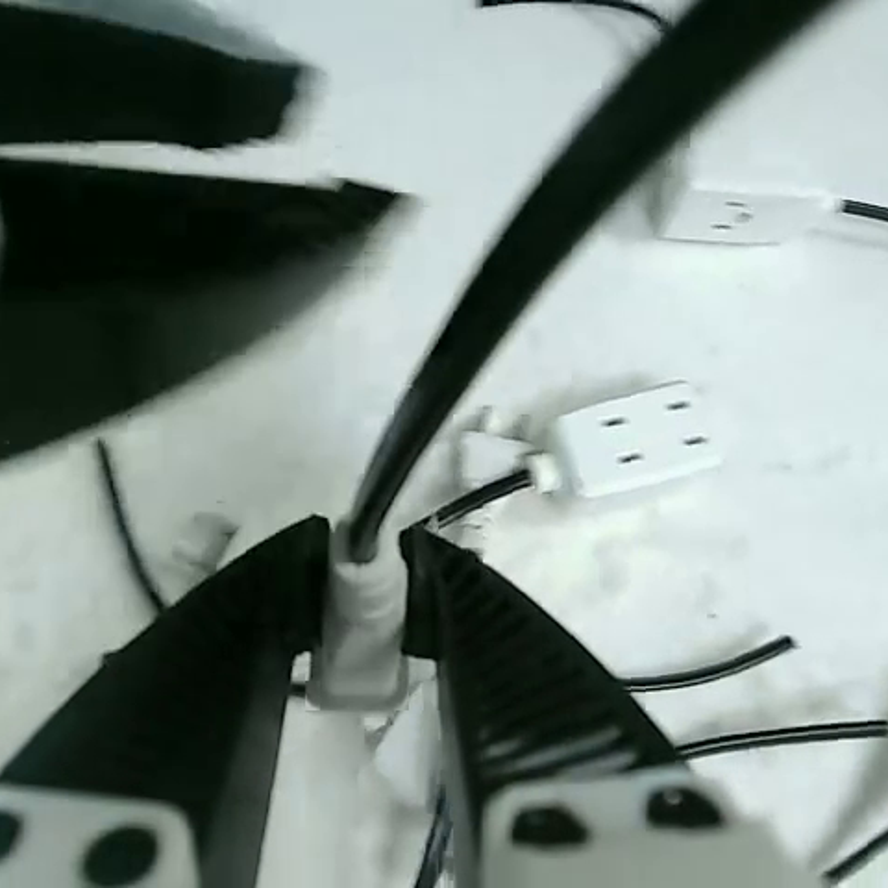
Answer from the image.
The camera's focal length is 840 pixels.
The white outlet socket block located at (646,439) width? Reply in plain English.
29 millimeters
How long is the white outlet socket block located at (646,439) physically? Reply in plain English.
Looks like 46 millimeters.
